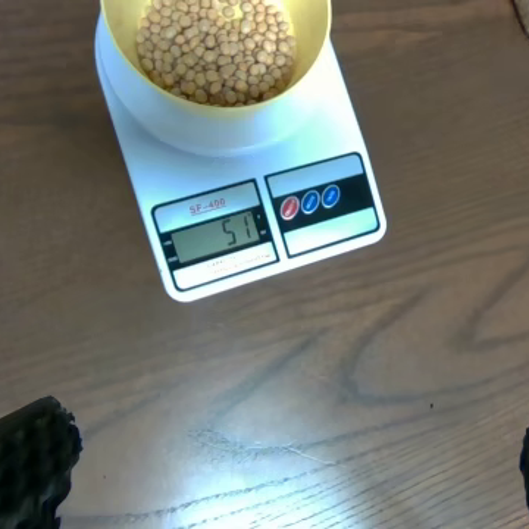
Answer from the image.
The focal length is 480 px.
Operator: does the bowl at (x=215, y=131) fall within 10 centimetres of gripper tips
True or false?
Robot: false
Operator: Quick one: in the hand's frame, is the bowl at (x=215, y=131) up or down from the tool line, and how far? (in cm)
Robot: 2.3 centimetres up
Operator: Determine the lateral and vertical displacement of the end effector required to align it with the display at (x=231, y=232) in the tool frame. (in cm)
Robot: 4.7 centimetres left and 4.3 centimetres down
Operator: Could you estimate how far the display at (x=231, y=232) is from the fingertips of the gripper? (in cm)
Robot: approx. 22.1 centimetres
